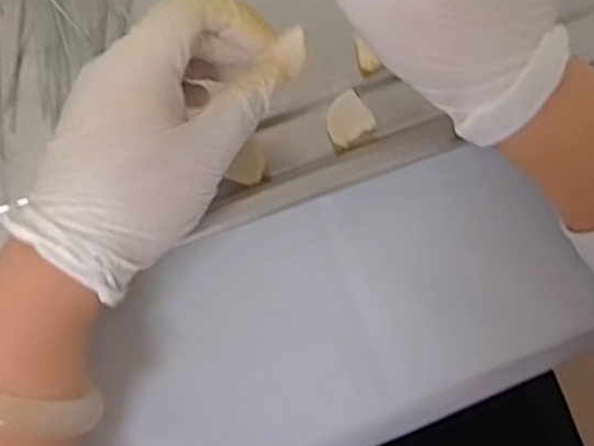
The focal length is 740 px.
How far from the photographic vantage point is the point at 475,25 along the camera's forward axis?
0.914 feet

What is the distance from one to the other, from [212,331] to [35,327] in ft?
0.344

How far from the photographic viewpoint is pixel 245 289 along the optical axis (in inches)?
14.73

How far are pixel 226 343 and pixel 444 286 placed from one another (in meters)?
0.113

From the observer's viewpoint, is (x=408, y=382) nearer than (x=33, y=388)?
No

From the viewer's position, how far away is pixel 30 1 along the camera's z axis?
1.383 feet

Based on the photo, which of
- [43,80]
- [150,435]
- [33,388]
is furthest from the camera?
[43,80]

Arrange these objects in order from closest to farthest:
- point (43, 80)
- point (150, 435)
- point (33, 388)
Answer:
1. point (33, 388)
2. point (150, 435)
3. point (43, 80)

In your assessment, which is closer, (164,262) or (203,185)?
(203,185)

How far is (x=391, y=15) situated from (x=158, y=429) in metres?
0.223

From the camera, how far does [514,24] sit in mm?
279

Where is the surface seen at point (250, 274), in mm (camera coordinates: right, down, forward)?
(-23, 26, 374)

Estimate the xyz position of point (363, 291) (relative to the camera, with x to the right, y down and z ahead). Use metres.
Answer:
(0.033, 0.034, 0.377)

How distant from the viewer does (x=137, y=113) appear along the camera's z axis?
285 mm

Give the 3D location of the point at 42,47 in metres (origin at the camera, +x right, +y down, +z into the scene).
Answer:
(-0.143, -0.098, 0.416)

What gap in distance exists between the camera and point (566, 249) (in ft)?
1.190

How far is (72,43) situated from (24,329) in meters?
0.192

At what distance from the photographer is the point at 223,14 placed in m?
0.313

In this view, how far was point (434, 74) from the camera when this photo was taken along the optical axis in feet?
0.957

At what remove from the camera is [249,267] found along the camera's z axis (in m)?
0.374

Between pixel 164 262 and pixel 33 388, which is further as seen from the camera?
pixel 164 262

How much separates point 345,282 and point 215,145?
0.111 meters

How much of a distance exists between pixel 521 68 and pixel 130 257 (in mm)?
166
